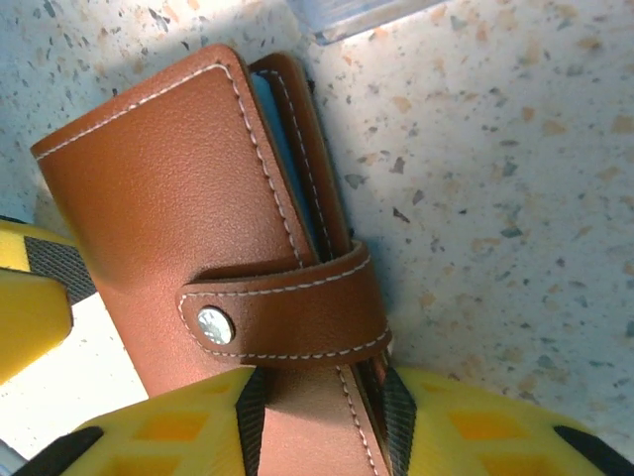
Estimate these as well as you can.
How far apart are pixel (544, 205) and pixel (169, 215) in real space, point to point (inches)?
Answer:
2.9 inches
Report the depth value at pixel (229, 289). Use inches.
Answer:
3.2 inches
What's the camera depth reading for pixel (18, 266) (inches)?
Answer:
4.9 inches
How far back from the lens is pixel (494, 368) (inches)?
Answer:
3.2 inches
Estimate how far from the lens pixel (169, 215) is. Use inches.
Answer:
3.3 inches
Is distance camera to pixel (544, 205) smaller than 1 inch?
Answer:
no
